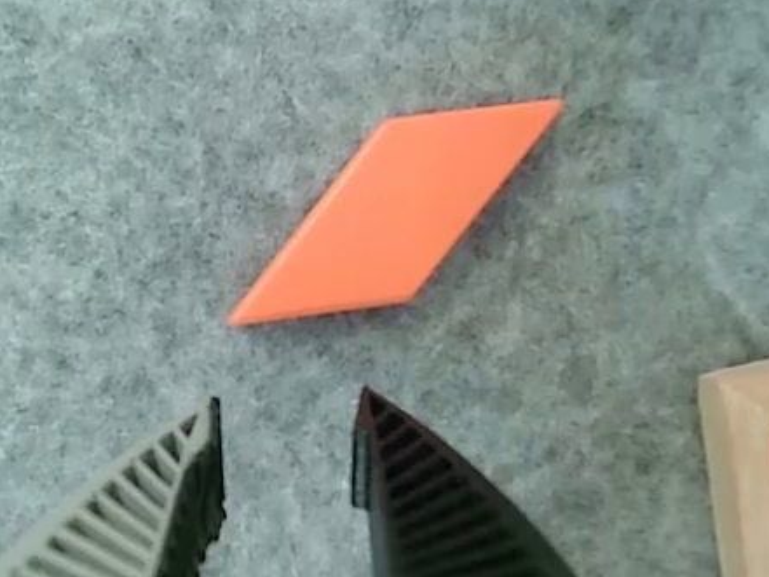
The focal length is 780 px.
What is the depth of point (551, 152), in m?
0.158
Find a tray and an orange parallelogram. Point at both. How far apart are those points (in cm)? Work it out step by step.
Tray: at (734, 501), depth ≈ 16.2 cm
Orange parallelogram: at (394, 213), depth ≈ 14.9 cm
Offset in the image plane ≈ 9.1 cm
Depth offset = 16.2 - 14.9 = 1.3 cm
Straight-line distance = √(offset in the image plane² + depth offset²) = √(9.1² + 1.3²) = 9.2 cm
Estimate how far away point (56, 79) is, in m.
0.151
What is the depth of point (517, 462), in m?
0.164
